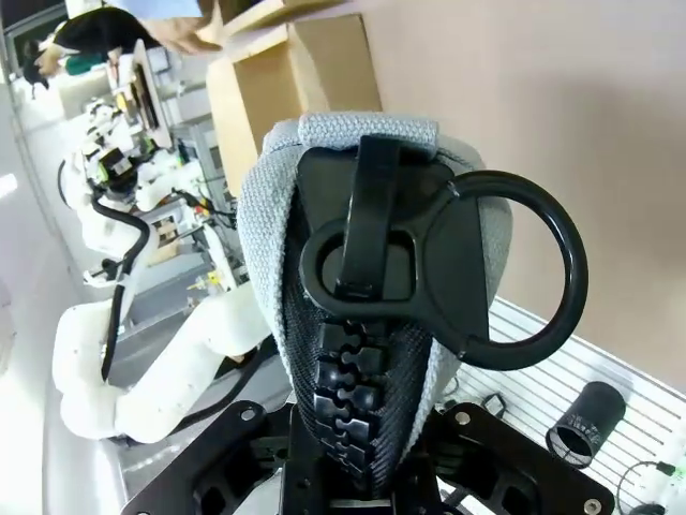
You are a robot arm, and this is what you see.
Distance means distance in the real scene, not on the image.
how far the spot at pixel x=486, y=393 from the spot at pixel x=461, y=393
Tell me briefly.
Roughly 7.7 cm in a straight line.
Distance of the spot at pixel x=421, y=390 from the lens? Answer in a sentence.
It's 8.2 cm away.
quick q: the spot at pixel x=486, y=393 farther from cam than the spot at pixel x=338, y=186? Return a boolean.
true
